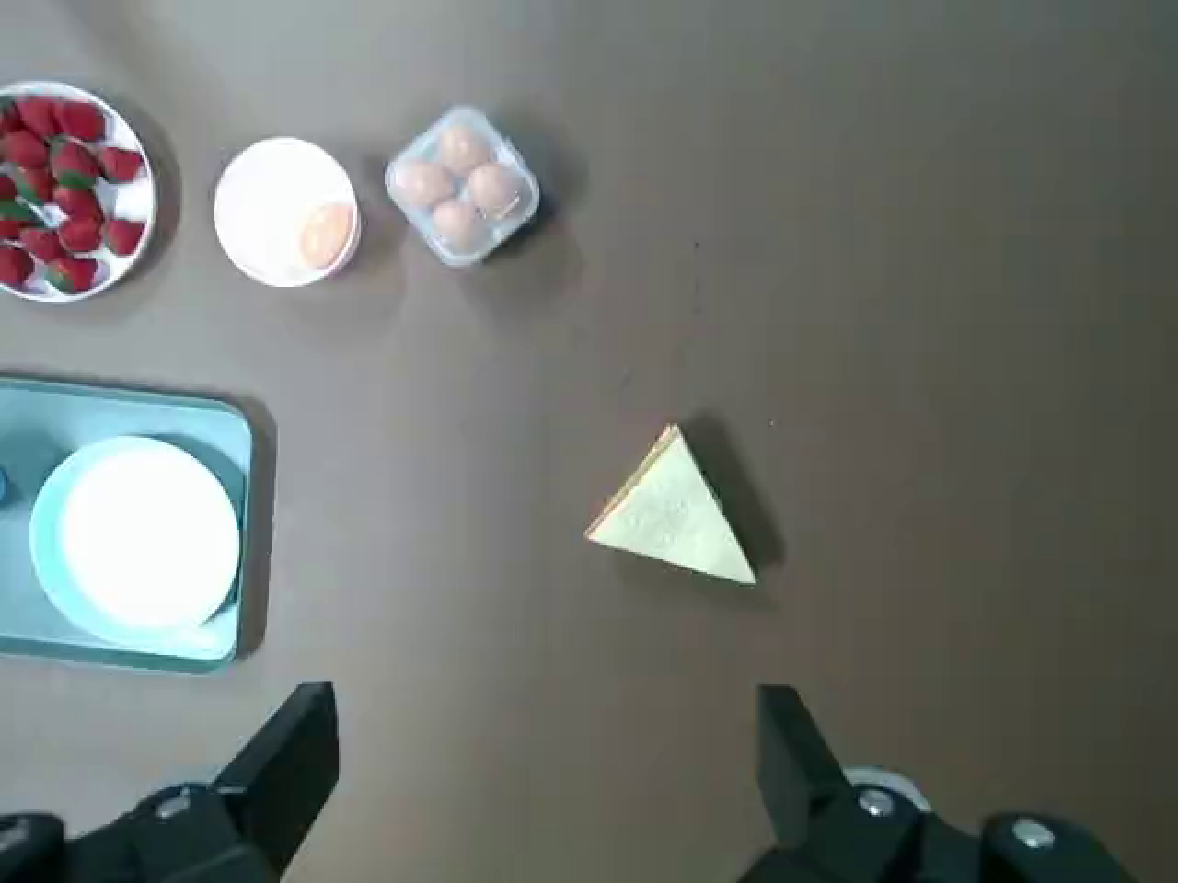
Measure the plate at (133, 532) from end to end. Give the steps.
Real span ≈ 17.6 cm
Edges: (33, 564), (233, 511)
Span in the image = √((233 − 33)² + (564 − 511)²) = 207 px
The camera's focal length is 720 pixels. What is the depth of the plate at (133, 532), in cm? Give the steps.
Distance from the camera = focal length × real span ÷ span in the image = 720 × 17.6 ÷ 207 = 61.2 cm
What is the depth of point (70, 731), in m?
0.657
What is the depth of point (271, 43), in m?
0.607
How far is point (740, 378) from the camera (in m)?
0.621
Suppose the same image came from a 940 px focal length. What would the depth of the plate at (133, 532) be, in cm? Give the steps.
Distance from the camera = focal length × real span ÷ span in the image = 940 × 17.6 ÷ 207 = 79.9 cm
